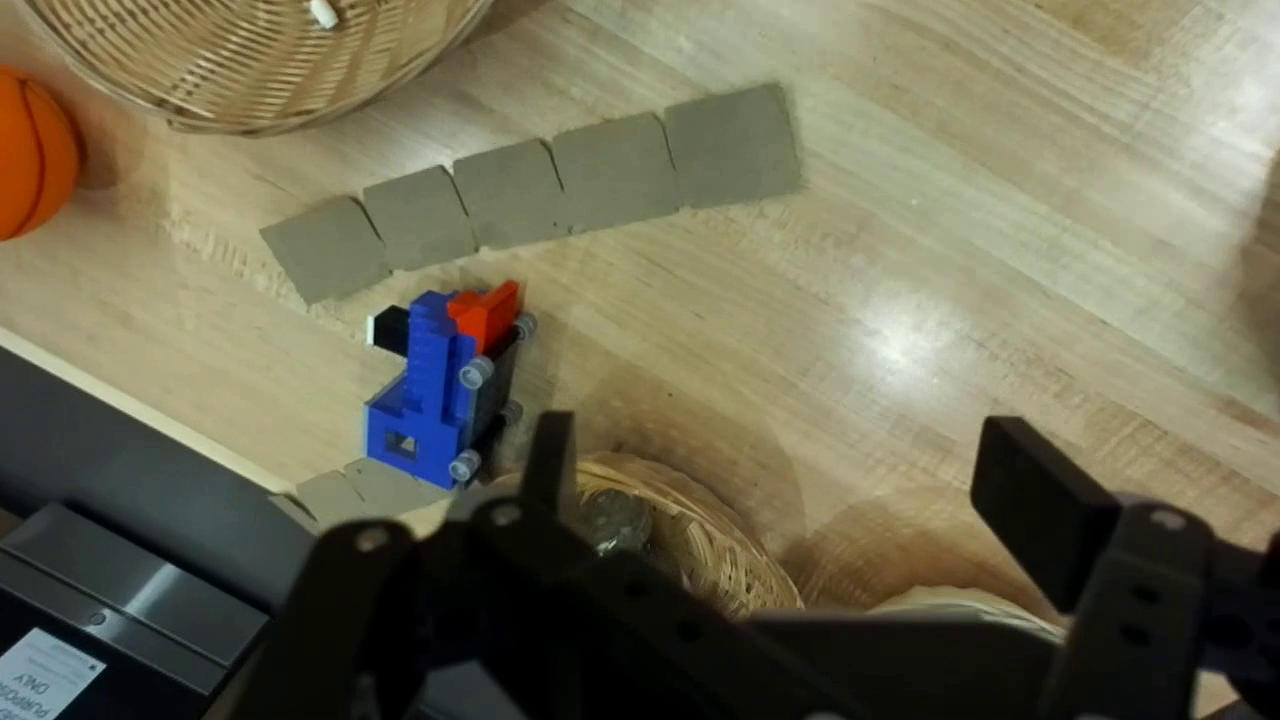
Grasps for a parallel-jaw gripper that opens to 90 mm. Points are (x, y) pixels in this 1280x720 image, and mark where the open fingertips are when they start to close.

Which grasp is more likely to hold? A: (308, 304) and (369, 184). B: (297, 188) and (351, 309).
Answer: B

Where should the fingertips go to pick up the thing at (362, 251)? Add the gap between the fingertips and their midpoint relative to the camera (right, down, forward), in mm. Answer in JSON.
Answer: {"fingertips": [[300, 192], [354, 304]], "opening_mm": 60, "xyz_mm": [-156, -55, 367]}

